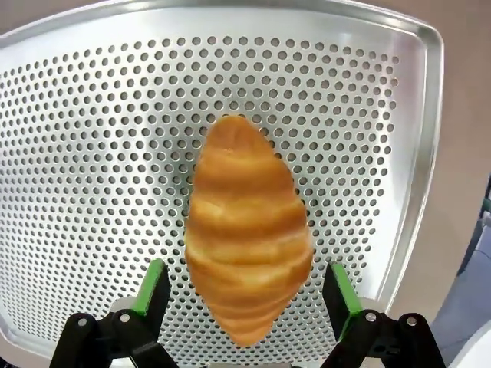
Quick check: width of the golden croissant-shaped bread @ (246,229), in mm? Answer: About 62 millimeters, judging by the image.
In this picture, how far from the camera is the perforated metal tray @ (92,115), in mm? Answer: 140 millimeters from the camera.
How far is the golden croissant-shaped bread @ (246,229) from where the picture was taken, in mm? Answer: The camera is 123 millimeters from the golden croissant-shaped bread @ (246,229).
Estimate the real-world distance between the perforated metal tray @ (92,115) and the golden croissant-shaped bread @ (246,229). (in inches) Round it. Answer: 4 inches or so.
